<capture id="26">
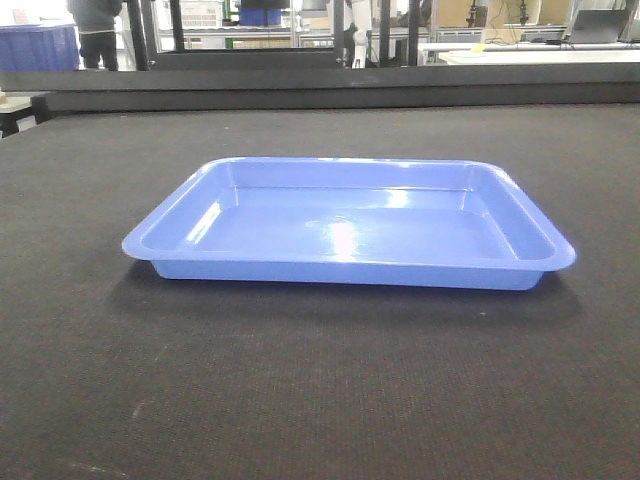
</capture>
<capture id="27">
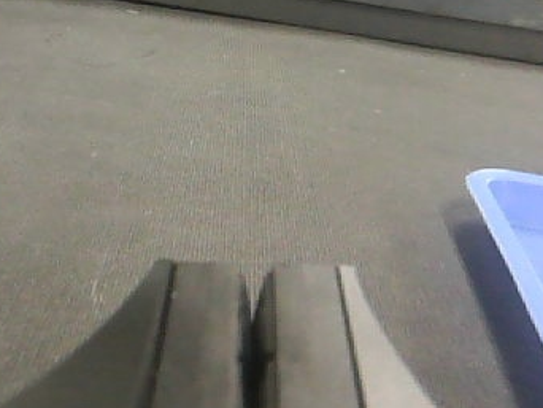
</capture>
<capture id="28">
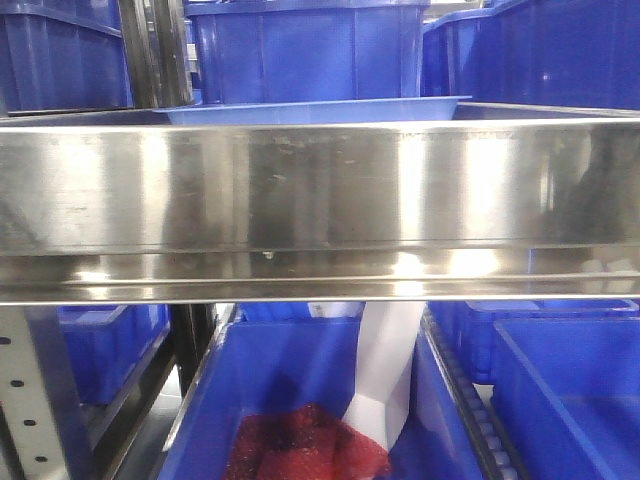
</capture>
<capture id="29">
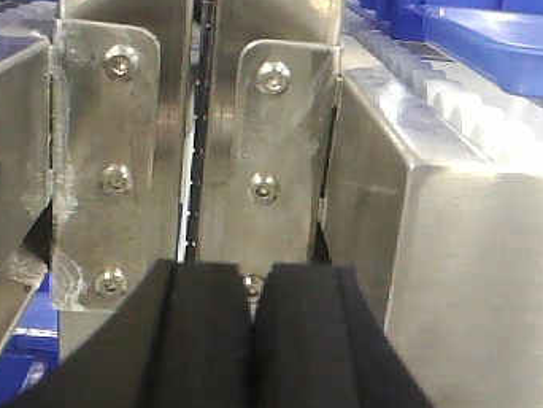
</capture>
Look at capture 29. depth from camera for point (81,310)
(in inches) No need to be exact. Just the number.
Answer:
13
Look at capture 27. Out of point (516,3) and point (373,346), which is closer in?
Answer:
point (373,346)
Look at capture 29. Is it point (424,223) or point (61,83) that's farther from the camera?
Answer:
point (61,83)
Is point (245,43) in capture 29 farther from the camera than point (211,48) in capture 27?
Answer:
no
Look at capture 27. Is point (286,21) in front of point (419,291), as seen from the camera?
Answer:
no
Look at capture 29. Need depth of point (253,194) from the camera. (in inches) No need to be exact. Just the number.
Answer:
12
